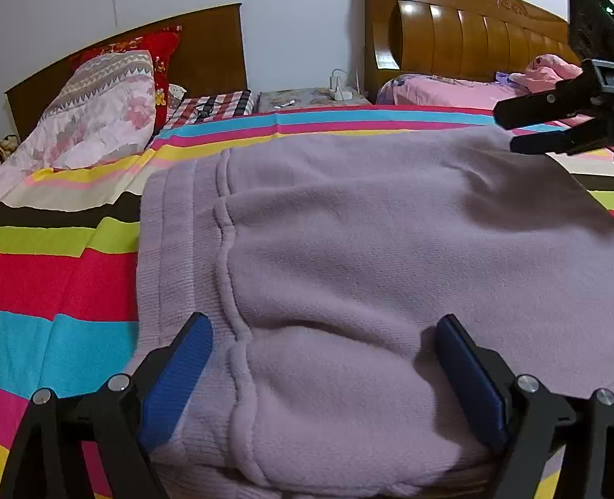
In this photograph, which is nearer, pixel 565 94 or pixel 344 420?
pixel 344 420

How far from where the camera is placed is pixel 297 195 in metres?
0.14

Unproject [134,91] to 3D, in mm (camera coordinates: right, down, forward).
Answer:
(-610, -542, 858)

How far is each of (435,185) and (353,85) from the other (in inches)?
59.63

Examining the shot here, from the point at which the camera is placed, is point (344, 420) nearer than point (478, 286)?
Yes

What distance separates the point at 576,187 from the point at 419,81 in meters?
1.14

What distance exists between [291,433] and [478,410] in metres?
0.05

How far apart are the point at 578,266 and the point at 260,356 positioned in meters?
0.17

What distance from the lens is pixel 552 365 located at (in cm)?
9.0

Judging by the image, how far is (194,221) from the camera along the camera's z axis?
14.8 centimetres

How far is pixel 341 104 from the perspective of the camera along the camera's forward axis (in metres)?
1.16

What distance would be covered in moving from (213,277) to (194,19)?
1502 mm

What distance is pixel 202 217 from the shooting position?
5.84 inches

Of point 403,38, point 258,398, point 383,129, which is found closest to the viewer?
point 258,398

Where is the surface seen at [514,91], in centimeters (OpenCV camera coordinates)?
(99.5, -76.0, 110.5)

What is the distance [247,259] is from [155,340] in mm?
52

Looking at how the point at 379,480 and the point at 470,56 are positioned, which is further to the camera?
the point at 470,56

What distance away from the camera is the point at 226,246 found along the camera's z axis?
134mm

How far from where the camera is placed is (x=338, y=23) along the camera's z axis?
1.21 m

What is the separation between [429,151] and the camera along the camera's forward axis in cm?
18.6

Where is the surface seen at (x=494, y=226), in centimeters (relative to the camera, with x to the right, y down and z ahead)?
(10.0, -1.2, 14.4)

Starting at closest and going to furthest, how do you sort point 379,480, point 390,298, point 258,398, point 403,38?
point 379,480 < point 258,398 < point 390,298 < point 403,38

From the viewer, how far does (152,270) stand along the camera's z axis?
13.3cm
